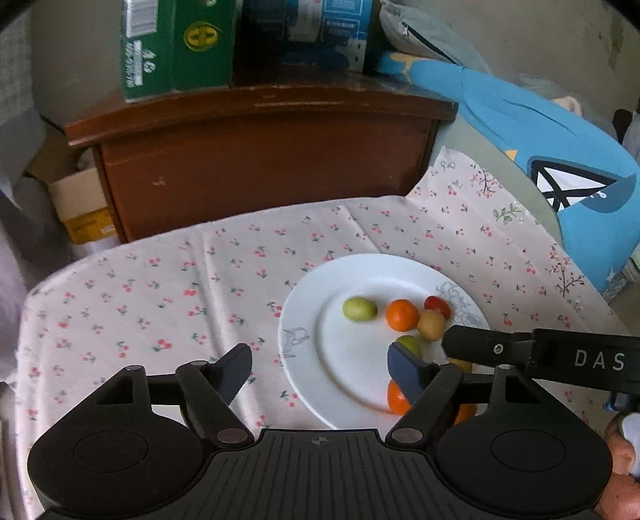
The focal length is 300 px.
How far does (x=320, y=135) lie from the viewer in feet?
1.073

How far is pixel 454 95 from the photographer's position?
0.342 metres

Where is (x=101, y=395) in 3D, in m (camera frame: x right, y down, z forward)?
(-0.066, 0.036, 0.067)

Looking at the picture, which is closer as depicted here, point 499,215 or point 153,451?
point 153,451

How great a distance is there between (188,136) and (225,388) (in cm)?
26.8

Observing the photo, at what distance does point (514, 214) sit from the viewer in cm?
30.7

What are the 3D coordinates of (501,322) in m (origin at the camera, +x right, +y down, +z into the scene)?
(0.202, 0.052, 0.289)

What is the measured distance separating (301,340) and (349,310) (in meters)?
0.053

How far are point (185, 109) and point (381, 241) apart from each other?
268 millimetres

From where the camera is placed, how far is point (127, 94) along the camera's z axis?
204 millimetres

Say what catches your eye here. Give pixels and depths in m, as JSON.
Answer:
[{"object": "white plate", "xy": [303, 320], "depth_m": 0.256}, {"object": "cherry-print cloth", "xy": [168, 288], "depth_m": 0.275}, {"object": "wooden cabinet", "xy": [256, 159], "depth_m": 0.321}]

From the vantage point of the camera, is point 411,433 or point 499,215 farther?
point 499,215

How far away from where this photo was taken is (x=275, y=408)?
8.21 inches

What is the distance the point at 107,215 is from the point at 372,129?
43.8 cm

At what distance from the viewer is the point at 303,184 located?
1.219 ft

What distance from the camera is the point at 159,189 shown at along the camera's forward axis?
296 mm

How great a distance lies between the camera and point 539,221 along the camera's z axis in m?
0.275

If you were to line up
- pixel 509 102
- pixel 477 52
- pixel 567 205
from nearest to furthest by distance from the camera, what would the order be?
1. pixel 567 205
2. pixel 509 102
3. pixel 477 52
